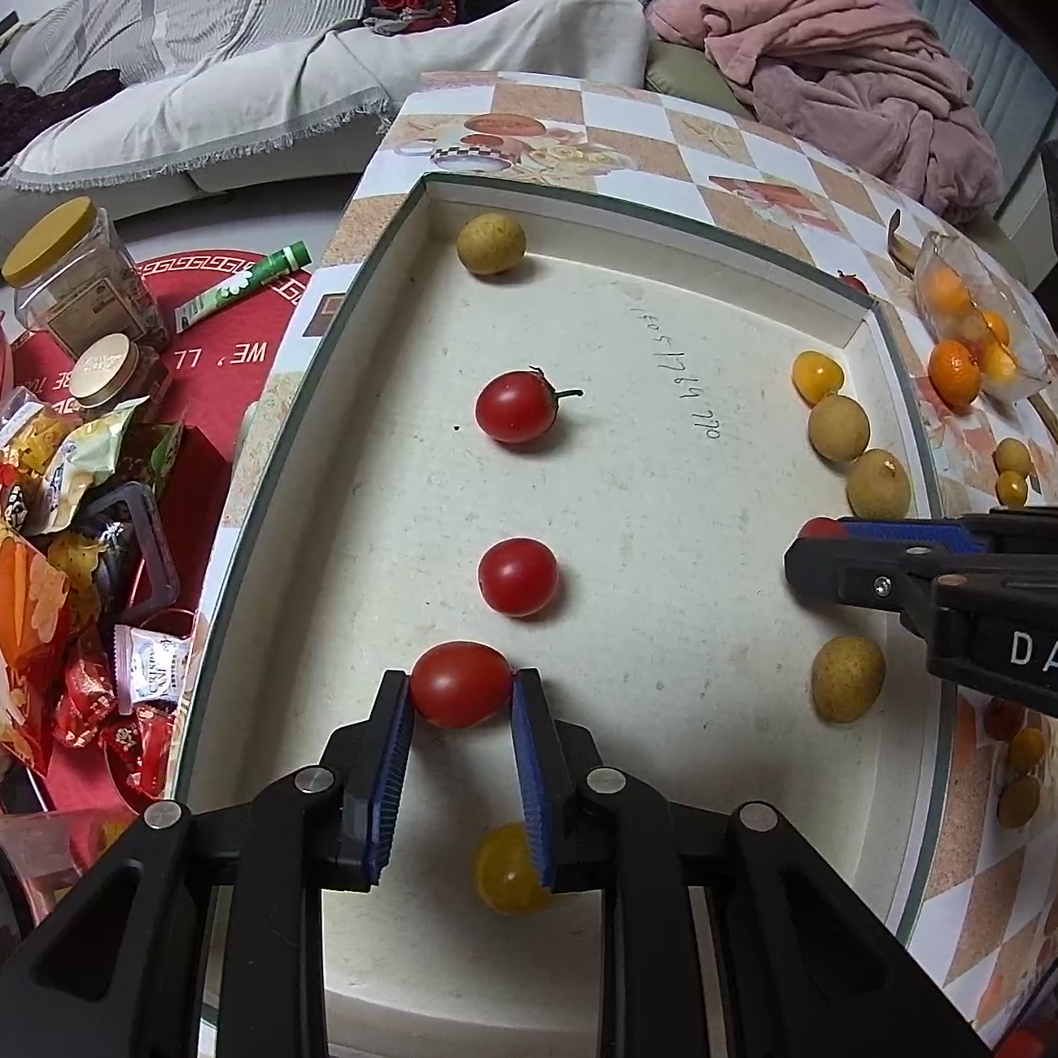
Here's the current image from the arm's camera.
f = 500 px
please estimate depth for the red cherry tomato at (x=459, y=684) 110 millimeters
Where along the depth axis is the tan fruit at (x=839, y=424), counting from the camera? 135 millimeters
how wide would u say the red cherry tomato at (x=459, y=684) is 24 millimeters
